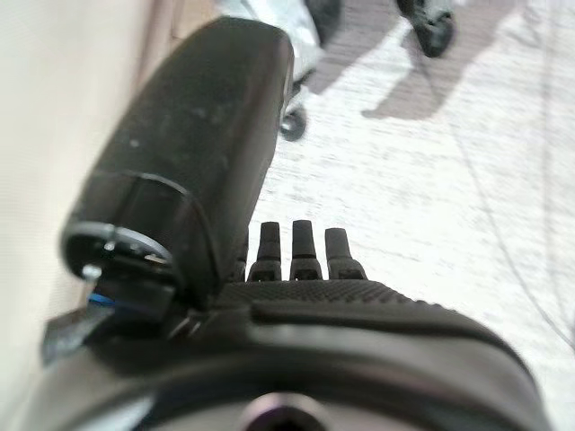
Is the spot at pixel (51, 233) or is the spot at pixel (540, 233) the farther one from the camera? Answer: the spot at pixel (540, 233)
Is the spot at pixel (429, 190) or is the spot at pixel (113, 31) the farther one from the camera? Answer: the spot at pixel (429, 190)
Is the spot at pixel (77, 108) or is the spot at pixel (396, 230) the farther one from the camera? Answer: the spot at pixel (396, 230)
I'd like the distance from the camera to the spot at pixel (83, 14). (Unit: inches) Answer: 10.4 inches
